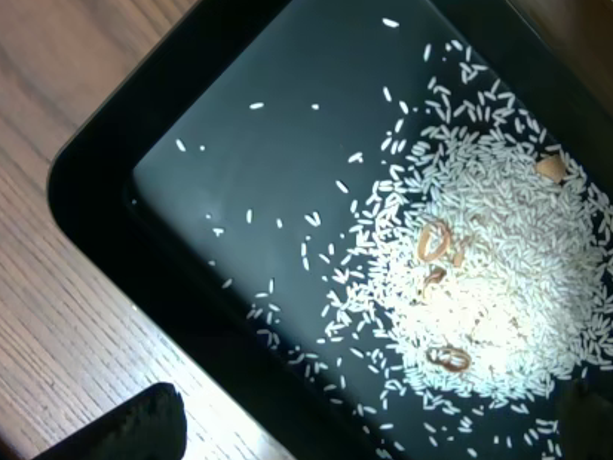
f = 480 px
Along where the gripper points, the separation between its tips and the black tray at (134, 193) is 14.3 cm.
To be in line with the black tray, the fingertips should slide 11.1 cm to the left.
